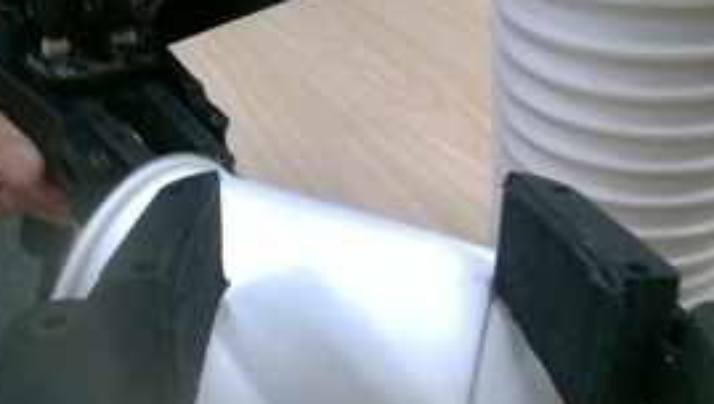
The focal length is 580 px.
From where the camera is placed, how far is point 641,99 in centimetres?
14.6

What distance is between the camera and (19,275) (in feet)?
4.107

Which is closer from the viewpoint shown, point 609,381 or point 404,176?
point 609,381

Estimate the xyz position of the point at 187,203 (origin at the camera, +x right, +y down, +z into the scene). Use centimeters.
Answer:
(-2.7, 0.0, 9.0)

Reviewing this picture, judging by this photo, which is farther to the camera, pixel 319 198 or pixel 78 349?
pixel 319 198

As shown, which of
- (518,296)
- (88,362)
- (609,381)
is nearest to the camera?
(88,362)

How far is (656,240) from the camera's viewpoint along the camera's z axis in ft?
0.587

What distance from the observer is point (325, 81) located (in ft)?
1.410

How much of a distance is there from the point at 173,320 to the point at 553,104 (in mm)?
126

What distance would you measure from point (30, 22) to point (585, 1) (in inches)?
6.81

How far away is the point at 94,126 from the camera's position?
0.179 m

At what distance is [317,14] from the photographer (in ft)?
1.679

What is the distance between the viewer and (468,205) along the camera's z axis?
0.321m

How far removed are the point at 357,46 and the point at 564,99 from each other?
1.060 ft

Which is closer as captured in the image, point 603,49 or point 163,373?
point 163,373

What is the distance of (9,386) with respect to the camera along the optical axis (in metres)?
0.056

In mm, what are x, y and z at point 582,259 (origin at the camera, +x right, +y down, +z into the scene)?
(31, 8, 84)

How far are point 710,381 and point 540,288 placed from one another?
0.100 feet

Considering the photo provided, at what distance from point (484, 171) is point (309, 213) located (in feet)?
0.675

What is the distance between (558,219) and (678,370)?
27 millimetres

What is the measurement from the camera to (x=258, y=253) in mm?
133

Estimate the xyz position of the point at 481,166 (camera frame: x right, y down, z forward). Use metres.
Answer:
(0.072, -0.021, 0.342)

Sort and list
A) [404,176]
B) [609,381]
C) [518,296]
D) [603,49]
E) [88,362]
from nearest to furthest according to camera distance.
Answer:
[88,362] < [609,381] < [518,296] < [603,49] < [404,176]
